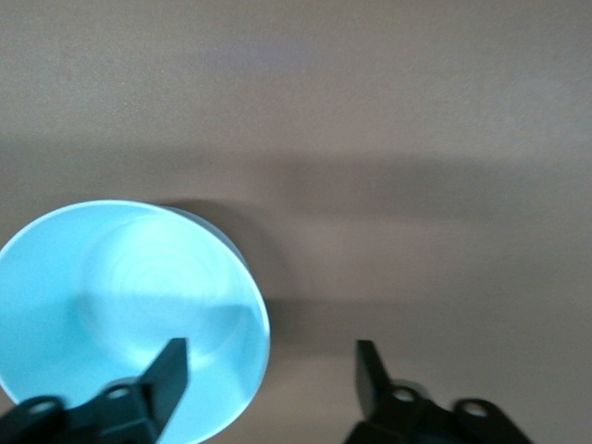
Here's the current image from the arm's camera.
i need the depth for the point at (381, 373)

The camera is 12.4 cm from the point at (381, 373).

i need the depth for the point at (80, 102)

The camera is 17.0 cm from the point at (80, 102).

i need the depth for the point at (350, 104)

The camera is 17.4 cm from the point at (350, 104).

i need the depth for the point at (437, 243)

The camera is 19.2 cm from the point at (437, 243).

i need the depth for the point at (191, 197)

The camera is 18.1 cm from the point at (191, 197).

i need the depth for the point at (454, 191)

The camera is 18.5 cm from the point at (454, 191).

